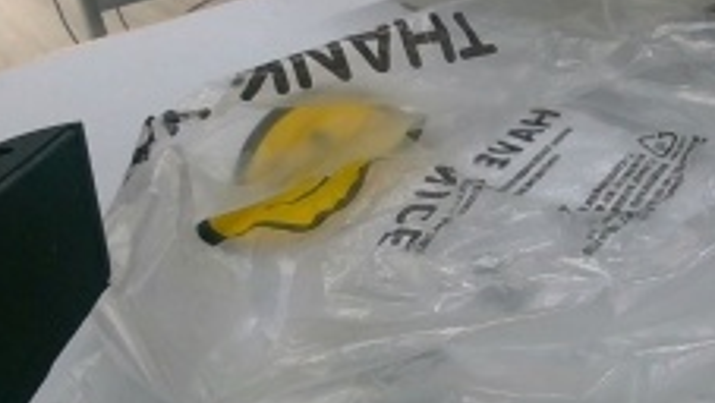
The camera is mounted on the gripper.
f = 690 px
est. distance the point at column 193, row 221 to the point at column 697, row 174 (inches): 8
camera-nearest of the point at column 587, row 266 and the point at column 694, row 199: point at column 587, row 266
more distant: the point at column 193, row 221 or the point at column 502, row 1: point at column 502, row 1
